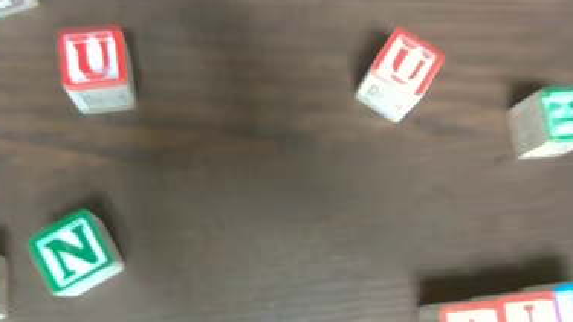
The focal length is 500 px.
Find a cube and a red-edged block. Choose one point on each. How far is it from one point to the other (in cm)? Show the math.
Cube: pixel (95, 58), depth ≈ 24.0 cm
Red-edged block: pixel (529, 310), depth ≈ 24.0 cm
Gap across the image ≈ 24.4 cm
Depth gap = 24.0 − 24.0 = 0.0 cm
Straight-line distance = √(gap across the image² + depth gap²) = √(24.4² + 0.0²) = 24.4 cm
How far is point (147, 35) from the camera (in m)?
0.28
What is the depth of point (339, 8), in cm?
29.6
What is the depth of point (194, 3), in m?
0.29
